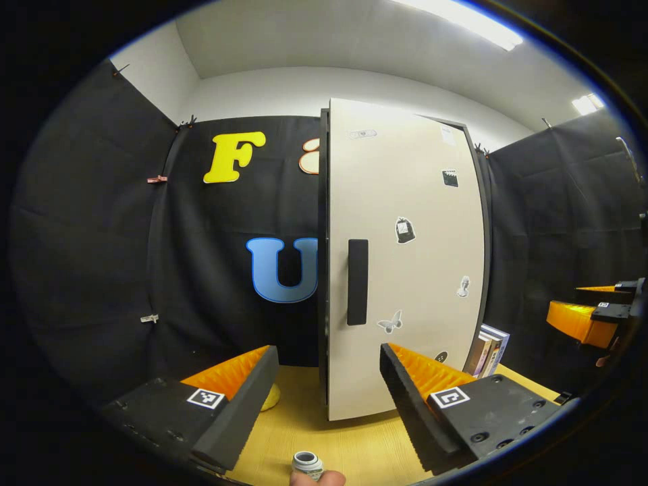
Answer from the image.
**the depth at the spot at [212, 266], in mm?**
Approximately 825mm.

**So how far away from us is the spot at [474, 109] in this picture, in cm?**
Approximately 104.0cm.

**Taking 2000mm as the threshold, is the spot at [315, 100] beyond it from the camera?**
No.

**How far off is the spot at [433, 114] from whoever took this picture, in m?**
Approximately 1.025m.

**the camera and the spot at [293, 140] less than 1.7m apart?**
Yes.

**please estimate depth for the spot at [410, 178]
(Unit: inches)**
Approximately 13.9in.

